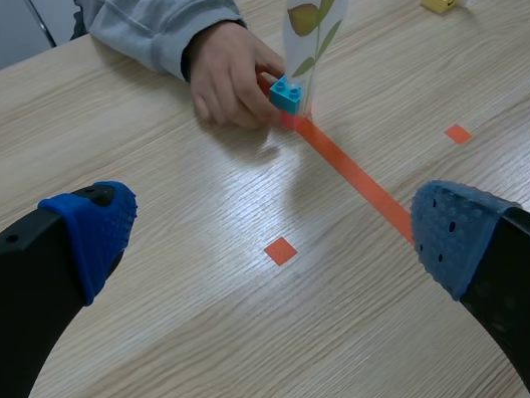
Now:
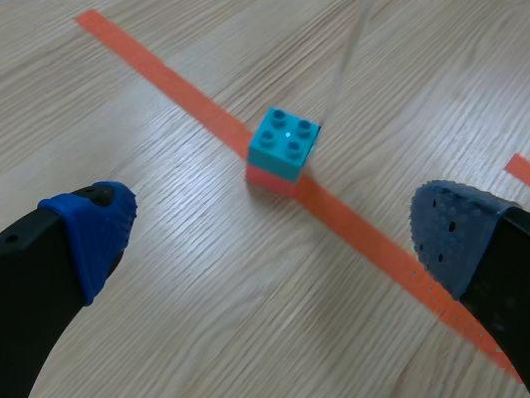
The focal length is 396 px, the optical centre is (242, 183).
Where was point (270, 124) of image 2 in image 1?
[283, 79]
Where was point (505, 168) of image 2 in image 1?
[444, 131]
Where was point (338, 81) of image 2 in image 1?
[345, 70]
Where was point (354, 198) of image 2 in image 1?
[335, 134]
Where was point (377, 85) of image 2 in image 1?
[371, 75]
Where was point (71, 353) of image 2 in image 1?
[154, 184]
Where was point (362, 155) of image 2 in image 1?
[348, 112]
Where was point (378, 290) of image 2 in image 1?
[334, 183]
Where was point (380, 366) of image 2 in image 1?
[323, 219]
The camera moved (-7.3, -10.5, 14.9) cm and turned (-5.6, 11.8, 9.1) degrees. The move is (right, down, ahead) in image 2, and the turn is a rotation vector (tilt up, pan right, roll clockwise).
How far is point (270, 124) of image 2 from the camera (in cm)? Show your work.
In image 1: (283, 79)
Lens distortion: small
Corrected for the turn = (283, 79) rotated by (5.6, -11.8, -9.1) degrees = (181, 37)
Shift in x = 181 − 270 = -89 px
Pixels from centre = 181 − 242 = -61 px
Depth = (focal length × move right − pixels from centre × move ahead) ÷ shift = (396 × (-7.3) − (-61) × 14.9) ÷ (-89) = (-2890.8 − (-908.9)) ÷ (-89) = -1981.9 ÷ (-89) = 22.3 cm
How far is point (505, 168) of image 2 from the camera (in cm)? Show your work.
In image 1: (444, 131)
Lens distortion: small
Corrected for the turn = (444, 131) rotated by (5.6, -11.8, -9.1) degrees = (340, 73)
Shift in x = 340 − 505 = -165 px
Pixels from centre = 340 − 242 = 98 px
Depth = (focal length × move right − pixels from centre × move ahead) ÷ shift = (396 × (-7.3) − 98 × 14.9) ÷ (-165) = (-2890.8 − 1460.2) ÷ (-165) = -4351 ÷ (-165) = 26.4 cm
